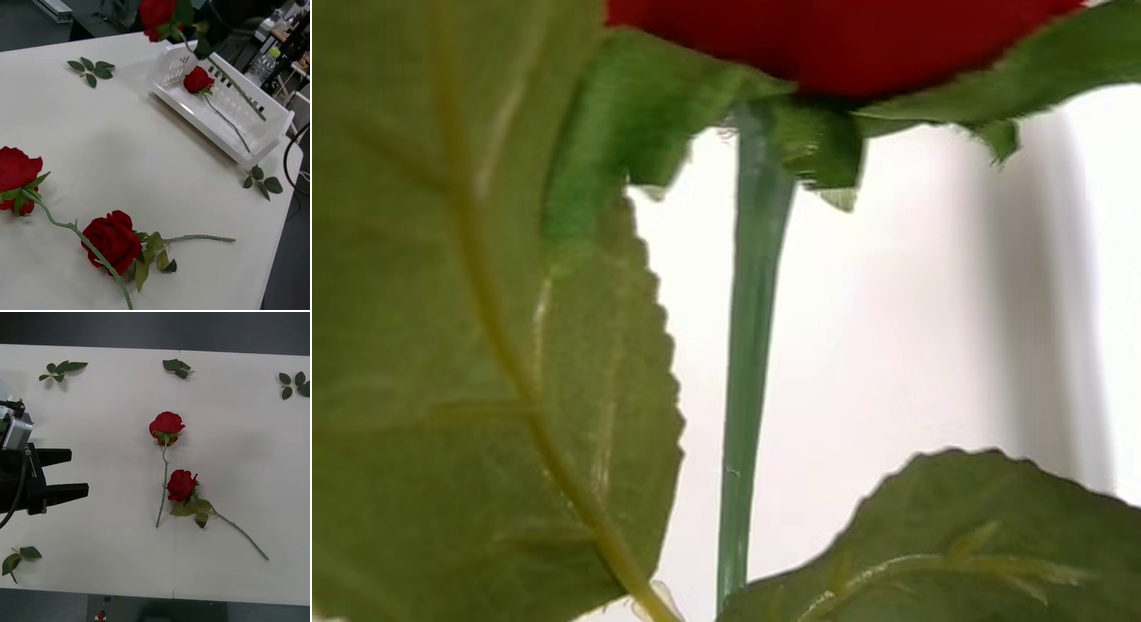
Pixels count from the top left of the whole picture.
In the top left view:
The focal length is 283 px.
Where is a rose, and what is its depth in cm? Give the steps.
Location: (198, 80)
Edges: (189, 74), (204, 88)
Span in pixels = sqrt((204 - 189)^2 + (88 - 74)^2) = 21 px
Real span: about 6.1 cm
Depth = focal length * real span / span in pixels = 283 * 6.1 / 21 = 82.2 cm
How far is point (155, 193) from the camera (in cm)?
54.4
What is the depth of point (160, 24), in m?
0.457
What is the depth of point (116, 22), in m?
2.338
